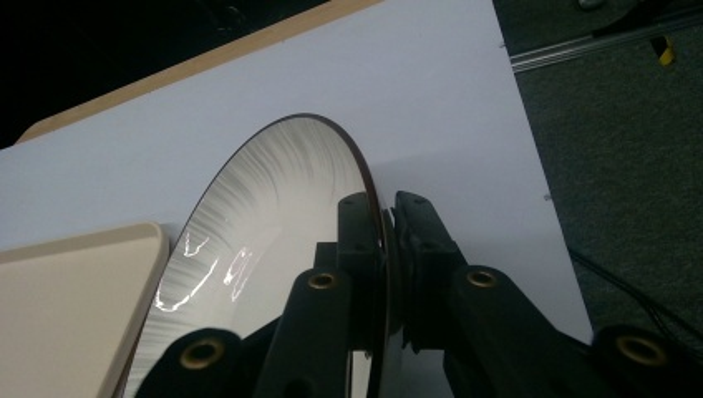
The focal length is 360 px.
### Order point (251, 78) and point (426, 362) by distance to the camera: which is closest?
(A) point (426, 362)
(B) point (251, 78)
(A)

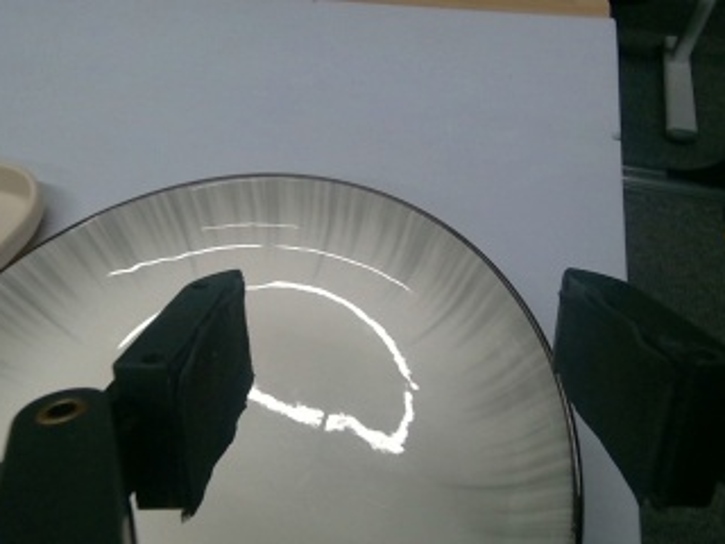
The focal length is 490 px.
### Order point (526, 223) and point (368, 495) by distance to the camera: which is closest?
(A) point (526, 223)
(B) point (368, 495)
(B)

